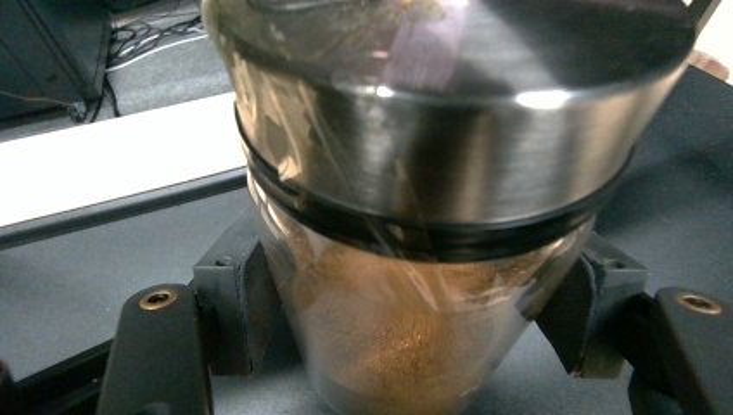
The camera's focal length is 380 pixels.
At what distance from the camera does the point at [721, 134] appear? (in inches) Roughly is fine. 8 inches
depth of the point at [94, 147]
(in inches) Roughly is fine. 9 inches
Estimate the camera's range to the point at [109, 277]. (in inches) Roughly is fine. 6 inches
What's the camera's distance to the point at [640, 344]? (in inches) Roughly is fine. 3 inches
